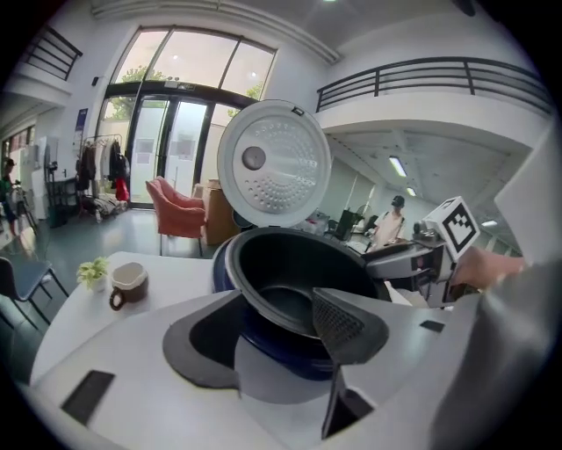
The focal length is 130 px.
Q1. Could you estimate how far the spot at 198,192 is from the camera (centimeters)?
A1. 222.9

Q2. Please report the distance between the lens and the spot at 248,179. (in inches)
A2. 9.5

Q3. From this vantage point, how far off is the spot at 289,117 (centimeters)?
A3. 23.1

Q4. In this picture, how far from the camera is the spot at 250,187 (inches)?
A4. 9.8

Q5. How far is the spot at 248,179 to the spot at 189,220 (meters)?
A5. 1.407

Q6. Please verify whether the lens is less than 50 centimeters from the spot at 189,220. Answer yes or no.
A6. no

